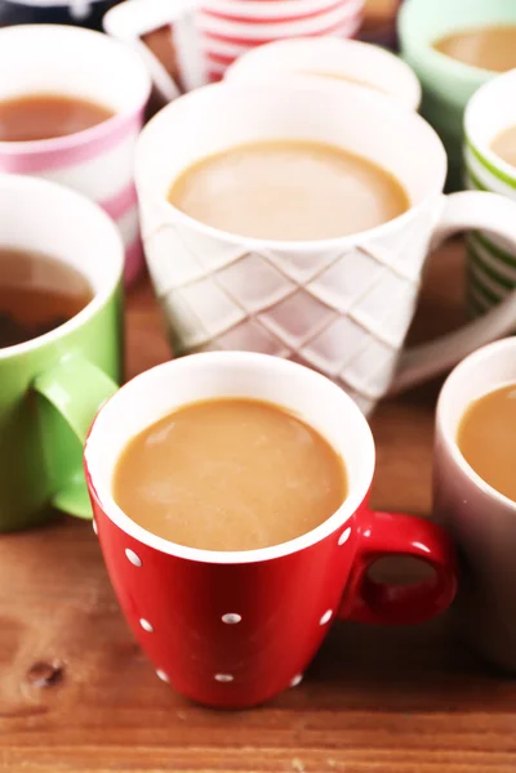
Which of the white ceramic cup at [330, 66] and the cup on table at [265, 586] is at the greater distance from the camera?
The white ceramic cup, it's more distant.

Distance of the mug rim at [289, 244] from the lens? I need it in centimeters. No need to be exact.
It's about 49 cm away.

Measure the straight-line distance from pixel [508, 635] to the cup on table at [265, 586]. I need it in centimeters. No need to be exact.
They're about 9 cm apart.

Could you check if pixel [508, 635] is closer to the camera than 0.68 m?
Yes.

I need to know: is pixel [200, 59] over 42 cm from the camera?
Yes.

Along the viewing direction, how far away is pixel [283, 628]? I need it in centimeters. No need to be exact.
About 46 cm.

